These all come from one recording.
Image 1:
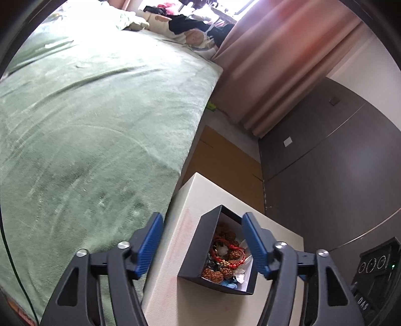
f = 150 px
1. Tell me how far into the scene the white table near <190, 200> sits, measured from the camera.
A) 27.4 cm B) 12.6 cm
A
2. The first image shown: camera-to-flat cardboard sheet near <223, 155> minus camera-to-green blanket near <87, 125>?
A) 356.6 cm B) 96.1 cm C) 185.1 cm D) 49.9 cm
B
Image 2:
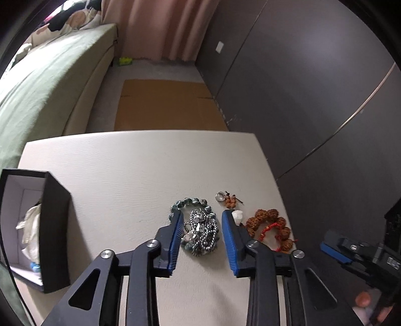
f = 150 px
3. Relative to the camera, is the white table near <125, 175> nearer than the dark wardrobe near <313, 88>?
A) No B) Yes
B
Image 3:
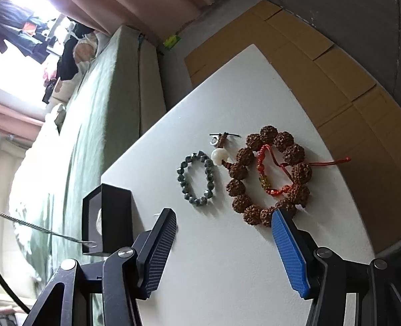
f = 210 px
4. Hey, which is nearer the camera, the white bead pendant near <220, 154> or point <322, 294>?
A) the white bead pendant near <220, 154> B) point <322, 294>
B
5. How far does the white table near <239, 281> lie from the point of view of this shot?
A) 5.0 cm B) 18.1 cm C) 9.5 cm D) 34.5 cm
B
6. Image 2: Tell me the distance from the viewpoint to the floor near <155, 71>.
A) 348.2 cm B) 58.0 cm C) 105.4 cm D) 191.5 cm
C
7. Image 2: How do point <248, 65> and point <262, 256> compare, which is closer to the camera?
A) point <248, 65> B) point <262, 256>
B
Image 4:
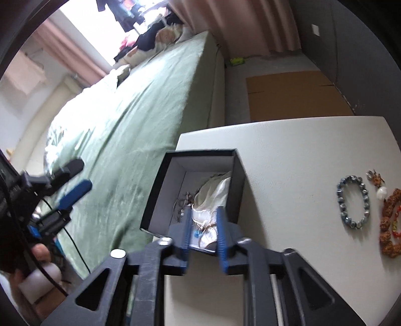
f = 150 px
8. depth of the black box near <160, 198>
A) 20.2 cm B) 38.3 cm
A
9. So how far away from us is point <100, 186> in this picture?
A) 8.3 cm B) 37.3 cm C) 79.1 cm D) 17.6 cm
B
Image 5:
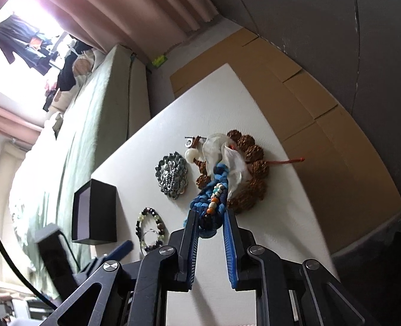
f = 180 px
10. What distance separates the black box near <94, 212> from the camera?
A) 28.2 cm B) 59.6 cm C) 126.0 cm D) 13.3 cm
A
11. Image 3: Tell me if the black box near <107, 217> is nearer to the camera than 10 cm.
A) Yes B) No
B
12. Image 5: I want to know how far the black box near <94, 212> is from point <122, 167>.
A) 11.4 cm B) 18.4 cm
A
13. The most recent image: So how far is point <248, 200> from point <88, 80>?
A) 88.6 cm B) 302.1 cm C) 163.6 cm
C
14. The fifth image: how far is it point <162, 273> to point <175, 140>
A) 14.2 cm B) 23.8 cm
B
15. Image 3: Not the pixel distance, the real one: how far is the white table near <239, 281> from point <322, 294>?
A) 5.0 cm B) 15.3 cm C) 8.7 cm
B
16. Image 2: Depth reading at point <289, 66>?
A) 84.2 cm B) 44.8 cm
B
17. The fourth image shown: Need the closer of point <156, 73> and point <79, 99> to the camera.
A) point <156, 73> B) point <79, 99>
A
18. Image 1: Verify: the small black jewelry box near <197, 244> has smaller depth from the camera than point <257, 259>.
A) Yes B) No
B
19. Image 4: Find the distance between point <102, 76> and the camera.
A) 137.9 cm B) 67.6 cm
A
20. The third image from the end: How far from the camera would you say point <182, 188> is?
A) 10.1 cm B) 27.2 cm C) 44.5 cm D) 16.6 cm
B
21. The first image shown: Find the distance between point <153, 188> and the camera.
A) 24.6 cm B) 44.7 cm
A
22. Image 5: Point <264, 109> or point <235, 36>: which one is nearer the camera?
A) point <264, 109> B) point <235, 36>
A
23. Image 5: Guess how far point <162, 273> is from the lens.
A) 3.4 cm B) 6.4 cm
B
